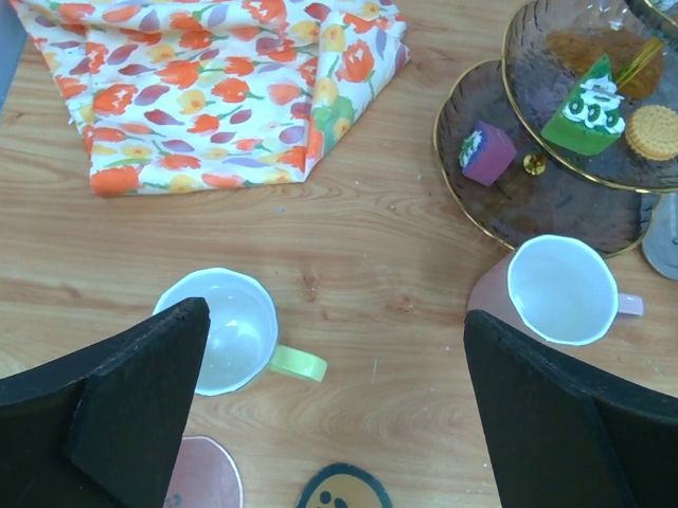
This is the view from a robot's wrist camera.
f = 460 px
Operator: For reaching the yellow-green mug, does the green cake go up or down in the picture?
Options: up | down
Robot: down
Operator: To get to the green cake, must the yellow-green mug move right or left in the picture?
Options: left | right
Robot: right
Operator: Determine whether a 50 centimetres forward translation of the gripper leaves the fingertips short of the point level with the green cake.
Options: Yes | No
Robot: No
